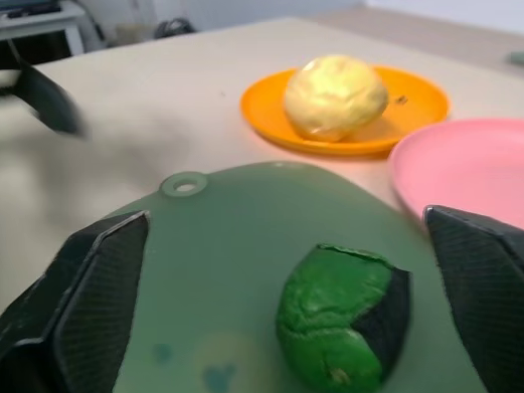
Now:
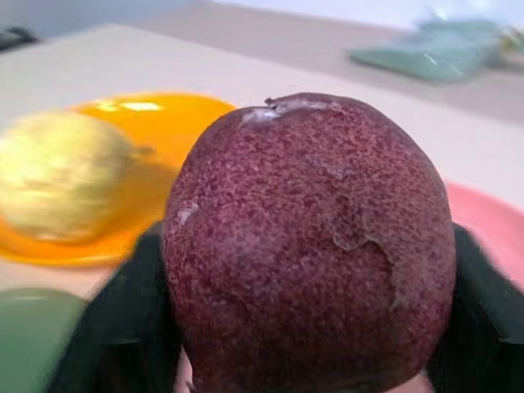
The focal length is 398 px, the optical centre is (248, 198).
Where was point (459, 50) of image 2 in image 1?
out of view
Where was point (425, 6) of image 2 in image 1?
out of view
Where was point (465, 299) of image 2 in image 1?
on the gripper
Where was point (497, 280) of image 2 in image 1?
on the gripper
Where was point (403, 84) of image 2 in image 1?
out of view
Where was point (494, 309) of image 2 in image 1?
on the gripper
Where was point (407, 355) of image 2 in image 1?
on the gripper
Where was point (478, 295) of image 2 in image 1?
on the gripper
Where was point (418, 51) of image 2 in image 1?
out of view
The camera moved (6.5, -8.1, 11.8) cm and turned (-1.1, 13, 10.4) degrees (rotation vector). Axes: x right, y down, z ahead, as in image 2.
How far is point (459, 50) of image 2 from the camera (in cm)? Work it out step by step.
Same point in image 1: out of view, so can't triangulate
Estimated depth ≈ 40.5 cm
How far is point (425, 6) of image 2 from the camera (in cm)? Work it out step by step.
Same point in image 1: out of view, so can't triangulate
Estimated depth ≈ 48.4 cm
